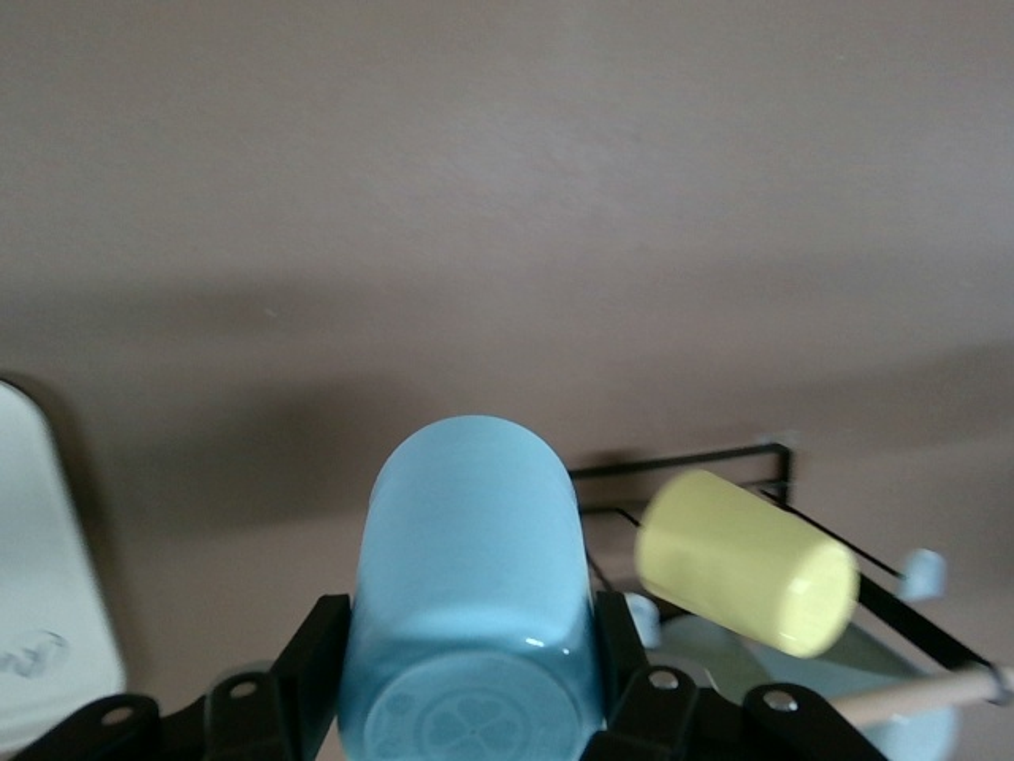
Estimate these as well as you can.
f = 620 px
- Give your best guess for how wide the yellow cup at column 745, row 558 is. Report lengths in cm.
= 6.4
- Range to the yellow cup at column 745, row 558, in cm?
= 28.4
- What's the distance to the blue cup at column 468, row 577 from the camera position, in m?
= 0.125
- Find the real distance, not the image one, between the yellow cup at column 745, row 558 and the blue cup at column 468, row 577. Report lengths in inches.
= 8.0
